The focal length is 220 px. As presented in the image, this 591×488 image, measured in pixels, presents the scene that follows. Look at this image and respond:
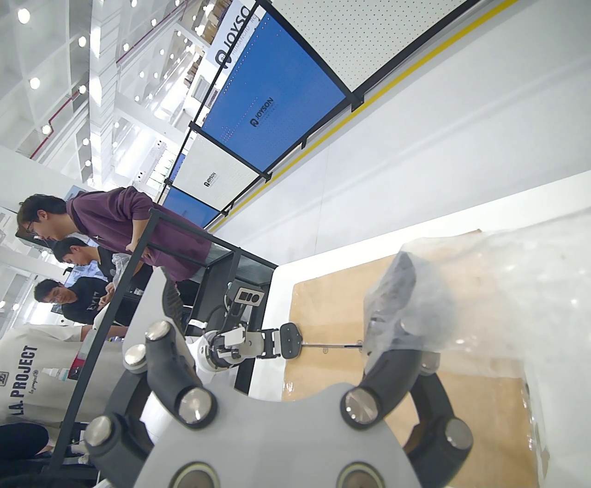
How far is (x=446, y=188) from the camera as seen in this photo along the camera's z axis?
1.099m

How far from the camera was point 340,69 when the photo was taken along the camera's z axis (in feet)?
5.697

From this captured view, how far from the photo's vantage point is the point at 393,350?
0.073 metres

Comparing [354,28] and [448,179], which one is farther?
[354,28]

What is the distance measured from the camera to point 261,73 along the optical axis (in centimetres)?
182.9

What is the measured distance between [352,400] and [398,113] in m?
1.986

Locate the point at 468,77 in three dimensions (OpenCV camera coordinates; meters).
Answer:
(1.104, -1.032, 1.207)

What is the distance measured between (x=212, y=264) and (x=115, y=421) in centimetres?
106.7

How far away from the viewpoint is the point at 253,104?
6.763 ft

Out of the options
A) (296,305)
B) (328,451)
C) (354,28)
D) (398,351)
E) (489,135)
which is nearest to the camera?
(328,451)

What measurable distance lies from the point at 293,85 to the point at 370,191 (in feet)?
4.070

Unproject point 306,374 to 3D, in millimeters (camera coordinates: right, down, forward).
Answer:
(30, 200, 348)

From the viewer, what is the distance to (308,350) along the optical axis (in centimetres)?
36.3

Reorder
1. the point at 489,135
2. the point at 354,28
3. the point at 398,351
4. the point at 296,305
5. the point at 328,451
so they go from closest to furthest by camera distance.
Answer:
the point at 328,451 < the point at 398,351 < the point at 296,305 < the point at 489,135 < the point at 354,28

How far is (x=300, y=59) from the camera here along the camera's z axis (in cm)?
171.2

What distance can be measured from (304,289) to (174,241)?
79.7cm

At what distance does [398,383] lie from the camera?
0.065 meters

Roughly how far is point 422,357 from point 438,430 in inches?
0.81

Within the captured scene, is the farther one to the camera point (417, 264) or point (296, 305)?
point (296, 305)

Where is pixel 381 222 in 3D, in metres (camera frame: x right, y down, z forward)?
(0.566, -0.139, 1.336)

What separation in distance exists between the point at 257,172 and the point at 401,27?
1921 mm

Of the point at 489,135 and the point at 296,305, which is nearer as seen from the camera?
the point at 296,305

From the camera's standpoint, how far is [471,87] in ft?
3.849
